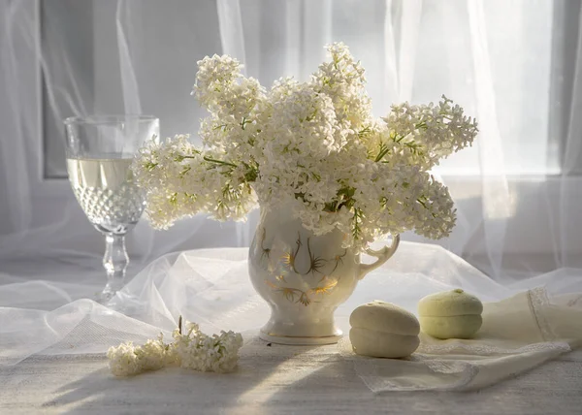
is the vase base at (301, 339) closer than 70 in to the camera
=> yes
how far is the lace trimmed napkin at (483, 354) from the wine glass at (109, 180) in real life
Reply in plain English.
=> roughly 15.4 in
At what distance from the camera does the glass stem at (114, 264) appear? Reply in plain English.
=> About 49.1 in.
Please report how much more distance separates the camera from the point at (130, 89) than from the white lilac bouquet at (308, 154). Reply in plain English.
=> Looks like 18.0 in.
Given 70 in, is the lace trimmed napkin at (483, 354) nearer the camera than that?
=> yes
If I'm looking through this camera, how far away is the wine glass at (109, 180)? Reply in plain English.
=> Close to 47.4 in.
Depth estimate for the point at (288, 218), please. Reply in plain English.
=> I'd estimate 40.7 in.
